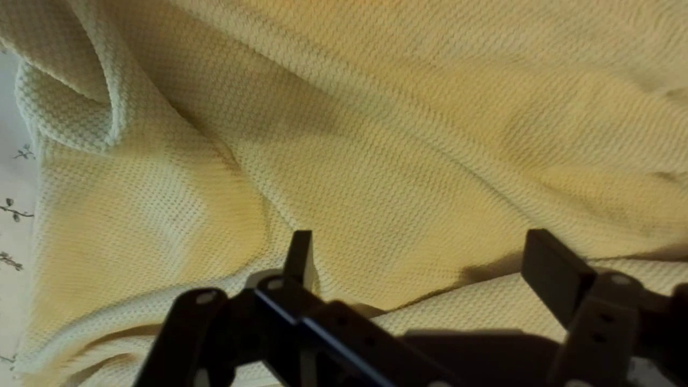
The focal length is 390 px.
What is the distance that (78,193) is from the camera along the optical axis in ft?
0.989

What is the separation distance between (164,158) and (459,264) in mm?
225

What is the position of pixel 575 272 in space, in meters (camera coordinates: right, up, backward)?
(0.073, -0.024, -0.126)

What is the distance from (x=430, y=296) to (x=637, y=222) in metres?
0.152

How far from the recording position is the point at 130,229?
0.301 metres

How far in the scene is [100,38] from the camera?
0.232 metres

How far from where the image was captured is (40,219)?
0.310 meters

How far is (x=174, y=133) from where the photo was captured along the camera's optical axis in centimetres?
26.0

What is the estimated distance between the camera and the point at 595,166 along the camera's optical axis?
289 millimetres

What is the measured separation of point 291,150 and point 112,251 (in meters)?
0.169

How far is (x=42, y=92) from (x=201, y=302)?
227 millimetres

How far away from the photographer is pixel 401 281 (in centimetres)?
29.4

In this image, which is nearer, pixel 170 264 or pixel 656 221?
pixel 656 221

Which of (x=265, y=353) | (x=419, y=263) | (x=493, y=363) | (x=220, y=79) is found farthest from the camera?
(x=419, y=263)

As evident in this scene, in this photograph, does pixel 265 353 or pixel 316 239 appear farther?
pixel 316 239

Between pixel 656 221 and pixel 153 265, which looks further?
pixel 153 265

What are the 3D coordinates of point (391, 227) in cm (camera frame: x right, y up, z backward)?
(3.3, -2.3, -29.0)

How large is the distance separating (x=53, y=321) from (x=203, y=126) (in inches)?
9.63

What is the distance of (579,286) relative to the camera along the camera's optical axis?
0.125m

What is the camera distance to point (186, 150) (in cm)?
26.4

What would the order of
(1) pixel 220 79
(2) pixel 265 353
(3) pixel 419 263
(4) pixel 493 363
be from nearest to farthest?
(4) pixel 493 363
(2) pixel 265 353
(1) pixel 220 79
(3) pixel 419 263

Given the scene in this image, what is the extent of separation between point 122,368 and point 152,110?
27.4cm

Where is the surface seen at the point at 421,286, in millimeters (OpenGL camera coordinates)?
(57, -69, -298)
